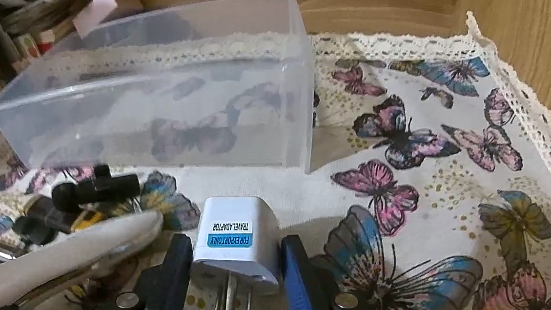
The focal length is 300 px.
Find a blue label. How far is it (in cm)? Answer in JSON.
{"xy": [240, 240], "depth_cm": 10.1}
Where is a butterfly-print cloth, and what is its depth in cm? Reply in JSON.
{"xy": [421, 216], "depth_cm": 14.8}
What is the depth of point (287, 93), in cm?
15.1
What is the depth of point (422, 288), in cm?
11.3
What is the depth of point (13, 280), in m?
0.098
